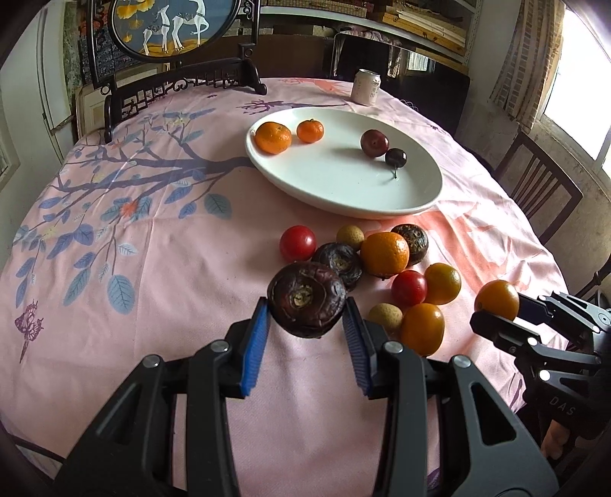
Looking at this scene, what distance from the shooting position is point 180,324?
14.7cm

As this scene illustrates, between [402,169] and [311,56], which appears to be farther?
[311,56]

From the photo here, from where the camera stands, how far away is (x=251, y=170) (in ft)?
0.861

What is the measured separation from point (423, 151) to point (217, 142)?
30.3 centimetres

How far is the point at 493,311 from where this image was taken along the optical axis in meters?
0.111

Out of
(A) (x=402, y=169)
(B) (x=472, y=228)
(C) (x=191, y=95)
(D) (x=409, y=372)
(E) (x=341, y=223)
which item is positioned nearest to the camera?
(D) (x=409, y=372)

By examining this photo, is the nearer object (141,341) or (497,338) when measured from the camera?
(497,338)

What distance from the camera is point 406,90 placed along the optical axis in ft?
6.093

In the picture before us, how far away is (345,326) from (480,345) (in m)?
0.146

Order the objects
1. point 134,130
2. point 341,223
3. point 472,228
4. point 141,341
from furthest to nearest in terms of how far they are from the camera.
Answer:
point 134,130 → point 472,228 → point 341,223 → point 141,341

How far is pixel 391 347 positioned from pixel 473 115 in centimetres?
180.2

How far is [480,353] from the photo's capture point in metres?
0.142

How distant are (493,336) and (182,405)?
20.6 cm

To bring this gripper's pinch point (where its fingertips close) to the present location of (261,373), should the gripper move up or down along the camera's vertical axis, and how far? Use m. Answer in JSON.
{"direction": "down", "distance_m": 0.051}

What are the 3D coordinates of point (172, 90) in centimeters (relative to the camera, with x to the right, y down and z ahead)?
(-30.9, -35.4, 39.4)

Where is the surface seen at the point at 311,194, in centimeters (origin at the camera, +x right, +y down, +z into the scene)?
(0.6, -4.1, 19.5)

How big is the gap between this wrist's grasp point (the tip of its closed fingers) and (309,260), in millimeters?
59

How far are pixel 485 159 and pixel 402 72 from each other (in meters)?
1.575

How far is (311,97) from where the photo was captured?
0.481 m

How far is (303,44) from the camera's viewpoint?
0.874m

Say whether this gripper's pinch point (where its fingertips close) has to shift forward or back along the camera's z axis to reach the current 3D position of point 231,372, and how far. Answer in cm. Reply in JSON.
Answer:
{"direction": "back", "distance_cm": 6.2}

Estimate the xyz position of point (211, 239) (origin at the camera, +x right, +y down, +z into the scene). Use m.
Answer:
(-0.084, -0.003, 0.198)

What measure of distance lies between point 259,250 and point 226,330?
74mm

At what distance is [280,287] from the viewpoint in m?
0.115

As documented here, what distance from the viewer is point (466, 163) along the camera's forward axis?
0.363 m

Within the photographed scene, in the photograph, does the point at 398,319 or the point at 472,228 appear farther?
the point at 472,228

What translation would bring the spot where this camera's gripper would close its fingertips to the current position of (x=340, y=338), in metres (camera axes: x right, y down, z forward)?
(0.025, 0.034, 0.027)
